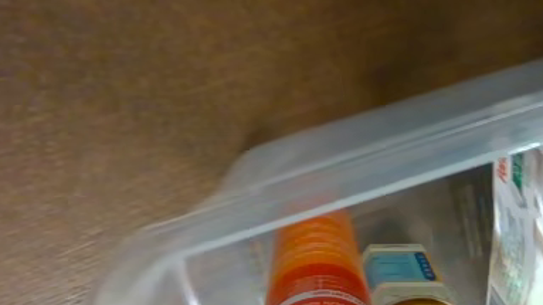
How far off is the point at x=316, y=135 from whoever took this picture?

7.2in

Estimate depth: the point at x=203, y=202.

7.7in

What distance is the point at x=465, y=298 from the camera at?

7.6in

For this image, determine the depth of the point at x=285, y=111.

7.2in

